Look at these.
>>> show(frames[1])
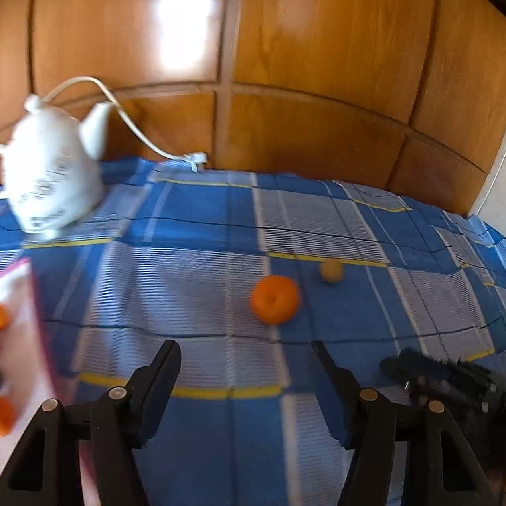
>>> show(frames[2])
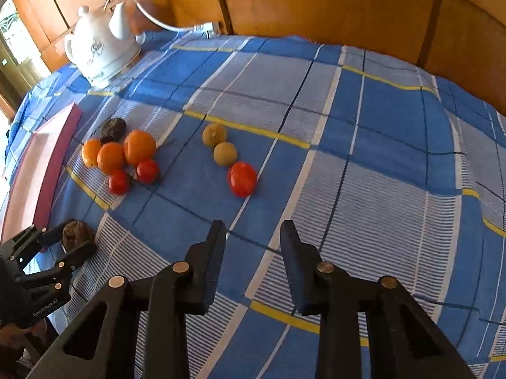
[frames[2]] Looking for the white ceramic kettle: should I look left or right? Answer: Left
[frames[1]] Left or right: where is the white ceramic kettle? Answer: Left
